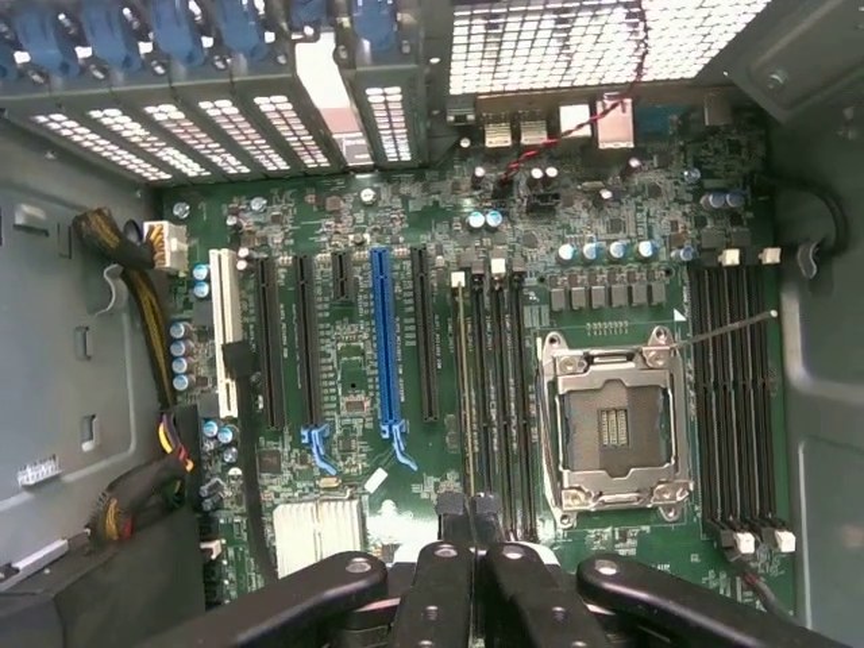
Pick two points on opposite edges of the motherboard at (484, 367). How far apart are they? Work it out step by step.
Real size ~ 31.7 cm
Opposite edges: (175, 382), (779, 354)
Size in the image = sqrt((779 - 175)**2 + (382 - 354)**2) = 605 px
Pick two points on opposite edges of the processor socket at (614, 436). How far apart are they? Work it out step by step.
Real size ~ 8.3 cm
Opposite edges: (608, 349), (619, 508)
Size in the image = sqrt((619 - 608)**2 + (508 - 349)**2) = 159 px
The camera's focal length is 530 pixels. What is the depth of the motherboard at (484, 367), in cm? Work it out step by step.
Distance from the camera = focal length * real size / size in the image = 530 * 31.7 / 605 = 27.8 cm
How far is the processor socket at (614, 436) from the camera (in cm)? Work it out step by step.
Distance from the camera = focal length * real size / size in the image = 530 * 8.3 / 159 = 27.7 cm
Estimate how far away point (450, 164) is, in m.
0.28
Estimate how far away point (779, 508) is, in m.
0.28
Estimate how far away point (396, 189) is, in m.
0.28
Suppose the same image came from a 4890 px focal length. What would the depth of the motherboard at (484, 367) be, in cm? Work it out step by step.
Distance from the camera = focal length * real size / size in the image = 4890 * 31.7 / 605 = 256.2 cm
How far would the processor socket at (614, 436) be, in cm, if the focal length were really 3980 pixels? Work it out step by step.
Distance from the camera = focal length * real size / size in the image = 3980 * 8.3 / 159 = 207.8 cm
